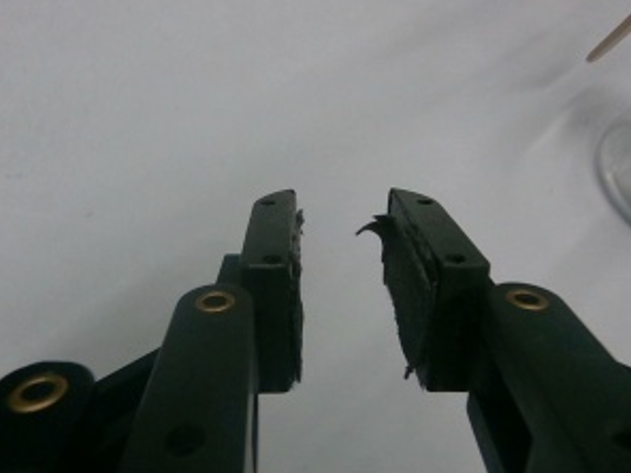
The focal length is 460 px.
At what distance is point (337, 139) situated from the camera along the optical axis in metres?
0.204

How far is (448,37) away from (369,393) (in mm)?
191

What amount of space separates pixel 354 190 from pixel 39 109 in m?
0.131

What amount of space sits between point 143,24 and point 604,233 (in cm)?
23.2

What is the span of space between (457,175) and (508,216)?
0.028 meters

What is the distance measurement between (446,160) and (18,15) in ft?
0.659

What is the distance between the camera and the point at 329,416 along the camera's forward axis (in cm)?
15.3

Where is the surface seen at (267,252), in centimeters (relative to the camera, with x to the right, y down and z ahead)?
(-0.9, 0.3, 8.5)

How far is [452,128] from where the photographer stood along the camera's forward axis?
0.220m

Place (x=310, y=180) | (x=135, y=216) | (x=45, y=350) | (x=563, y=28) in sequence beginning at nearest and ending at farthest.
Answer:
1. (x=45, y=350)
2. (x=135, y=216)
3. (x=310, y=180)
4. (x=563, y=28)

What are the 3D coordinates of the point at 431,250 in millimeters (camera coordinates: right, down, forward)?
(20, 2, 81)

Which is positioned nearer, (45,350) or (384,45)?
(45,350)

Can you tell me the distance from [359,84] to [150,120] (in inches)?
3.83

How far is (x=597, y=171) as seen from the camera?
0.744 feet

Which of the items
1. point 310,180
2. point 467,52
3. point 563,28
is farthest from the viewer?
point 563,28

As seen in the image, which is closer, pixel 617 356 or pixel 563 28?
pixel 617 356

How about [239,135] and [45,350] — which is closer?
[45,350]

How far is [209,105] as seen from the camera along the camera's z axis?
0.653 feet

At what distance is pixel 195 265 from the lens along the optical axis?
0.548 ft

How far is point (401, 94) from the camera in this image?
0.731 ft

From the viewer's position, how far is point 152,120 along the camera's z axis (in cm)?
19.0

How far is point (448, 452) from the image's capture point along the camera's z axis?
156mm

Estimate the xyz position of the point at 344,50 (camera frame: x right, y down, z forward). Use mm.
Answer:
(14, -92, 229)
